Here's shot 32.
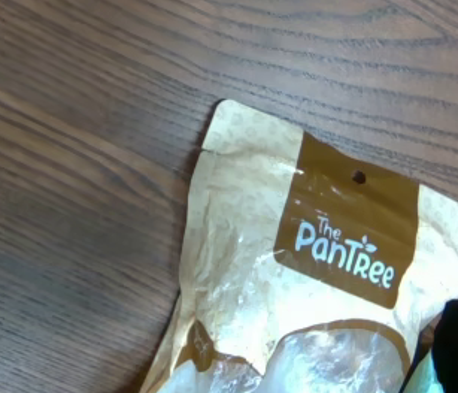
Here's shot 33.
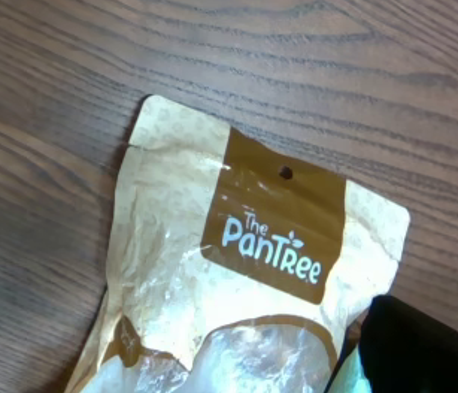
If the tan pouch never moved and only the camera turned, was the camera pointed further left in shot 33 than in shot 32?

no

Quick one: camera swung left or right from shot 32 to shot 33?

right

